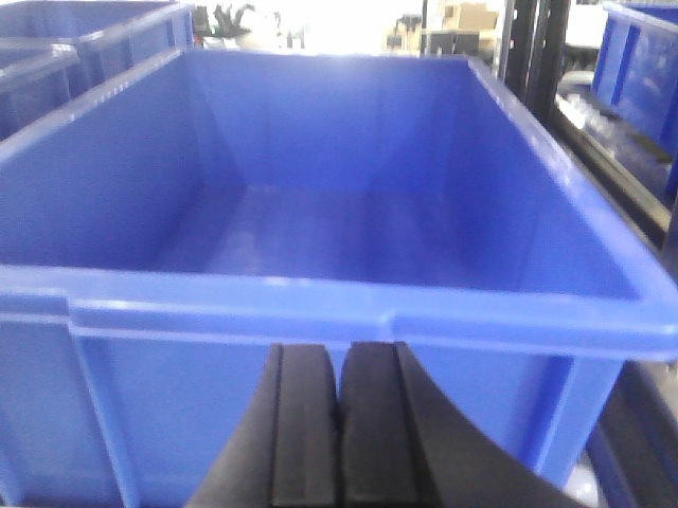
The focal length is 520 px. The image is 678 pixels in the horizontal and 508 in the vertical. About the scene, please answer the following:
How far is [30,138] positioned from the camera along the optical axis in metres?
0.342

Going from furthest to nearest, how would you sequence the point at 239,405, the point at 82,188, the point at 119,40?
the point at 119,40
the point at 82,188
the point at 239,405

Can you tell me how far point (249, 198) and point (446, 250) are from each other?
0.820ft

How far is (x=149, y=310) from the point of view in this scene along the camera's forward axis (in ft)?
0.657

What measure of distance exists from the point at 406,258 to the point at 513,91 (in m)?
0.544

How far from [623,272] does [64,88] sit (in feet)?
1.980

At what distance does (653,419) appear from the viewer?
0.358 metres

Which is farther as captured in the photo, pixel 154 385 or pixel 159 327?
pixel 154 385

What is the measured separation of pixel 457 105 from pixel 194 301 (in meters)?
0.487

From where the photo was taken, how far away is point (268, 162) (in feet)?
2.161

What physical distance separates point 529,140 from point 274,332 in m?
0.247

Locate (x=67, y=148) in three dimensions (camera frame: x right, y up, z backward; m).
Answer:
(-0.193, 0.063, -0.375)

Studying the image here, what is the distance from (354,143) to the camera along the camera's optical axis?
2.109ft

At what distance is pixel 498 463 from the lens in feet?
0.234

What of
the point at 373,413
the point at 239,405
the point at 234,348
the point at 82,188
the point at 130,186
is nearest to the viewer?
the point at 373,413

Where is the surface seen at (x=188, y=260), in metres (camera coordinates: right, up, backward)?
(-0.150, -0.024, -0.522)

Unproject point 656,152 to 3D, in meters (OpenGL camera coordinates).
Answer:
(0.487, 0.128, -0.809)

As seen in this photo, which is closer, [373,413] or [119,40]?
[373,413]

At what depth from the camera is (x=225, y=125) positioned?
640 millimetres

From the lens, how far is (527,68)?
918 millimetres

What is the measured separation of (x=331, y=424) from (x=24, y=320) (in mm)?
174

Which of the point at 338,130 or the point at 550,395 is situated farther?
the point at 338,130

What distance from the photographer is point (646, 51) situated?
0.848 meters
